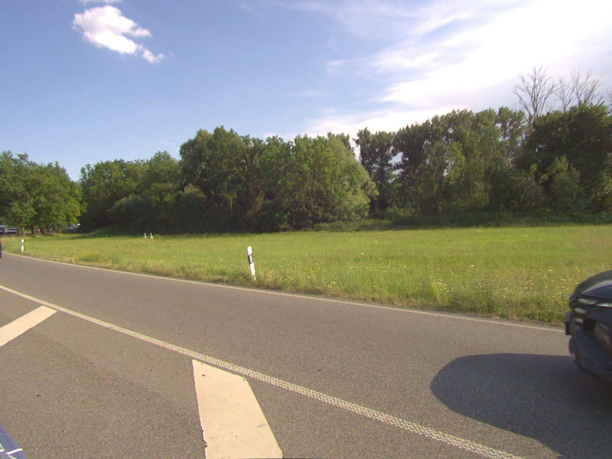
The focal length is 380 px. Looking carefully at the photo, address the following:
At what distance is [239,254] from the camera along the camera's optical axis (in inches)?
884

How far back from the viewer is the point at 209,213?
62654 millimetres

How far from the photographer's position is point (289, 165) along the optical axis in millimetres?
48861

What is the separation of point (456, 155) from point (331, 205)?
55.5ft

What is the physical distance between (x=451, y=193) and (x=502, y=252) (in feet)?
105

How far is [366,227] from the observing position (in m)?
48.3

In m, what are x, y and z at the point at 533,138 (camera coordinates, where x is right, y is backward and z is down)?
(25.19, -43.68, -9.78)

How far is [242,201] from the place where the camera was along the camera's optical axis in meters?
59.0

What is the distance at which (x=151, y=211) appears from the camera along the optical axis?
71389mm

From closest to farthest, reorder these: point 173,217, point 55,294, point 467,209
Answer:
point 55,294, point 467,209, point 173,217

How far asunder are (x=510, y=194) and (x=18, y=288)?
42.5m

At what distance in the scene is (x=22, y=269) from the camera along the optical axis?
620 inches

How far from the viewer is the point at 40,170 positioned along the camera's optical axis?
72924 mm

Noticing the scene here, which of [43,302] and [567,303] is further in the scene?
[43,302]

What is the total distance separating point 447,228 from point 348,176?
18327mm

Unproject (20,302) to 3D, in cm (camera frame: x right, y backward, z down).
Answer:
(-615, -792, 154)

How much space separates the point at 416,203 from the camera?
45211 millimetres

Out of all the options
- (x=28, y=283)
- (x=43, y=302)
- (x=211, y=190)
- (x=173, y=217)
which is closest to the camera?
(x=43, y=302)

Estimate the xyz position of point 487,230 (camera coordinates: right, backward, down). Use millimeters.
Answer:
(15043, -32516, 64)

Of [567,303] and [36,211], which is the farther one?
[36,211]

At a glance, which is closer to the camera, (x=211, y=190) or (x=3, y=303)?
(x=3, y=303)

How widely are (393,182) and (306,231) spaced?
13796 millimetres

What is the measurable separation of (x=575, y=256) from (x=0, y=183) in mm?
79418
